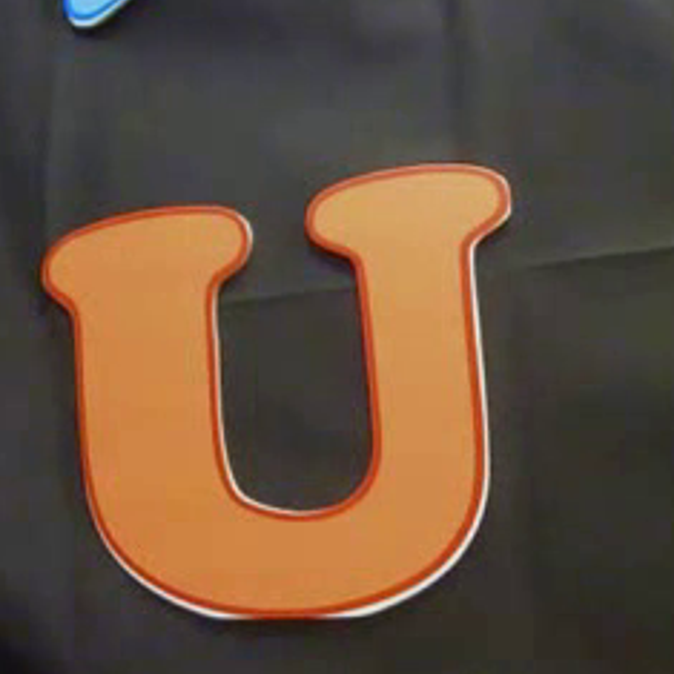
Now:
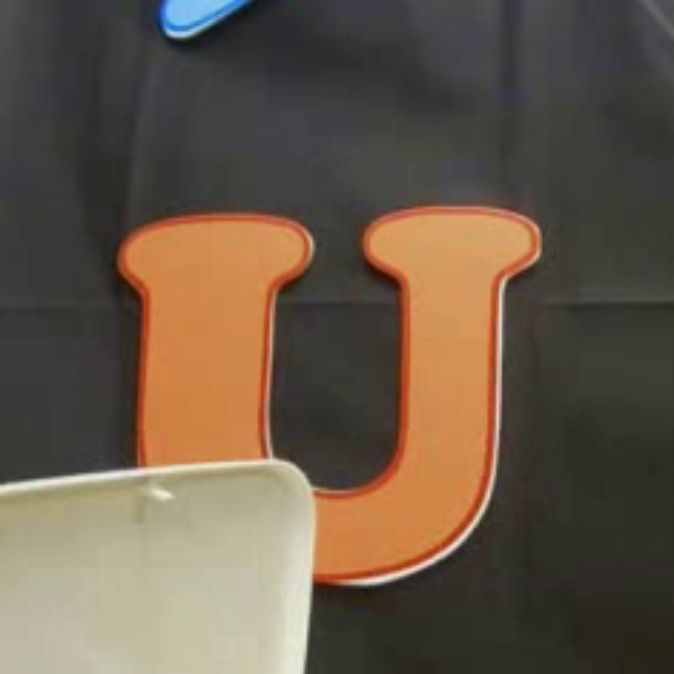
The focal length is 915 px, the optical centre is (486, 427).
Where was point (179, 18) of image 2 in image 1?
[84, 6]
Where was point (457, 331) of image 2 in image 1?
[426, 309]
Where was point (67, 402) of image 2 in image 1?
[8, 440]
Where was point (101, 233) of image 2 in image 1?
[23, 249]
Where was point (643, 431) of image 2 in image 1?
[660, 403]
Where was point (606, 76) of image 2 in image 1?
[561, 1]
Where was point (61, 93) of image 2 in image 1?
out of view
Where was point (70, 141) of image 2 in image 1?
out of view
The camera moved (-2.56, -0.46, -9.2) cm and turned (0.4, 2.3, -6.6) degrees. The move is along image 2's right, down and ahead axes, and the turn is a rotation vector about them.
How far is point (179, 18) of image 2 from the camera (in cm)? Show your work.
Match in image 1: (84, 6)
Lens distortion: too large to triangulate
Depth ≈ 64.0 cm
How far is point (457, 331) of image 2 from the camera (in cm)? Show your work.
Match in image 1: (426, 309)
Lens distortion: too large to triangulate
Depth ≈ 60.2 cm
